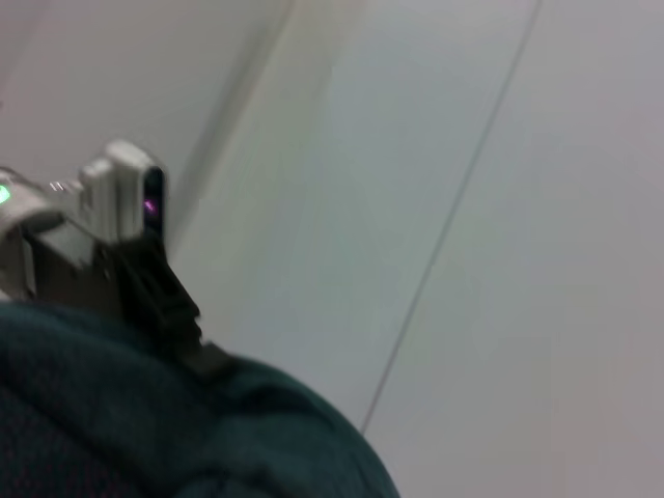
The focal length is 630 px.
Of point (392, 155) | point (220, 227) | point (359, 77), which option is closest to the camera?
point (392, 155)

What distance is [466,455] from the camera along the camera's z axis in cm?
54.7

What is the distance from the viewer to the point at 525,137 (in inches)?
24.83

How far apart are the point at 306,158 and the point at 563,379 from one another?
56.6 cm

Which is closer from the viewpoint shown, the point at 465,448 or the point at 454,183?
the point at 465,448

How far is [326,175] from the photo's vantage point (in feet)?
2.919

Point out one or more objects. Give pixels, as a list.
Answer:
- bag (156,414)

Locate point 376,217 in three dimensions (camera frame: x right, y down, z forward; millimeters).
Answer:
(45, -42, 765)

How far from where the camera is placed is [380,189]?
2.560 ft

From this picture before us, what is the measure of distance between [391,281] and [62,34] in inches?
39.43

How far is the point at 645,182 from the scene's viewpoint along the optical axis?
512 mm

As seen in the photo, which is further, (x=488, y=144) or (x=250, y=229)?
(x=250, y=229)

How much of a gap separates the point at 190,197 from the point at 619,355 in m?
1.038

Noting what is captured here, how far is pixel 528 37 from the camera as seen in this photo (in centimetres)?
68.4

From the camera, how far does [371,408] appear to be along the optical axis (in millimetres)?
650

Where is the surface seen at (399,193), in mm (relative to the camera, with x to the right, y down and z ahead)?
(72, -69, 748)

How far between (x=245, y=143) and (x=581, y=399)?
861 millimetres

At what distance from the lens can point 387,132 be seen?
32.07 inches
